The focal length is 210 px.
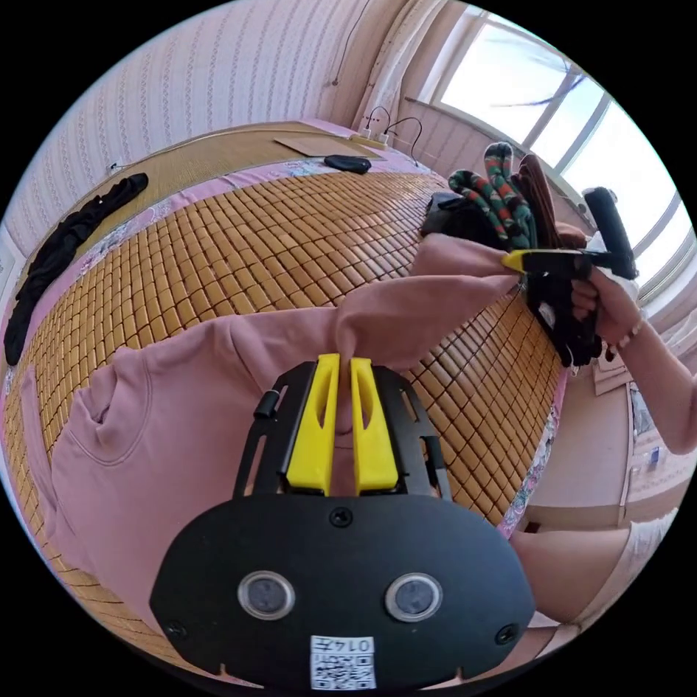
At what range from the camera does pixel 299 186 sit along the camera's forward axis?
0.409 m

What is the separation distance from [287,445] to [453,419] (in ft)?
0.849

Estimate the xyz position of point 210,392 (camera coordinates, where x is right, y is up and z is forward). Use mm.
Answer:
(-152, -47, 195)

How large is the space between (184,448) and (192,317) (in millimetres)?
164

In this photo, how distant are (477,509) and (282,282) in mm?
437

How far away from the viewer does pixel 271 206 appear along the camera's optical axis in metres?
0.356

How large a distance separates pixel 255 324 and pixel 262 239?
18.4 cm

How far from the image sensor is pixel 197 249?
27.4cm

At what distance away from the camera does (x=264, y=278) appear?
27.9cm

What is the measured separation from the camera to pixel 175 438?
16.5cm

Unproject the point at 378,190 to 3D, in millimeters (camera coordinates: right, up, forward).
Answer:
(81, 441, 479)

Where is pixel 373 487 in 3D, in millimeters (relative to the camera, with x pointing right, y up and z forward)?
(8, -46, 59)

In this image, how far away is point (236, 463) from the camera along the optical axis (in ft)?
0.574

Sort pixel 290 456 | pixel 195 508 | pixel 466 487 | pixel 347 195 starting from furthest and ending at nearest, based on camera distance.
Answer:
pixel 347 195 > pixel 466 487 > pixel 195 508 > pixel 290 456

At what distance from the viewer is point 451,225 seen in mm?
392

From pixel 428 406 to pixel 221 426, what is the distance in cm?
25.0

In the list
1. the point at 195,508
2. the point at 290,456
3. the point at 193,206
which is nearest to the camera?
the point at 290,456

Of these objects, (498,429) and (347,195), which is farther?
(347,195)

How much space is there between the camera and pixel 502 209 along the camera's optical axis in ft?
1.081

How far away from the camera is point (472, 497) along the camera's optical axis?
0.213m

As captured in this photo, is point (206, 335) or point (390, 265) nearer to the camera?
point (206, 335)

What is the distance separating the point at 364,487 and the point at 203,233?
17.32 inches

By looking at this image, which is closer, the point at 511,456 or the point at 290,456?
the point at 290,456
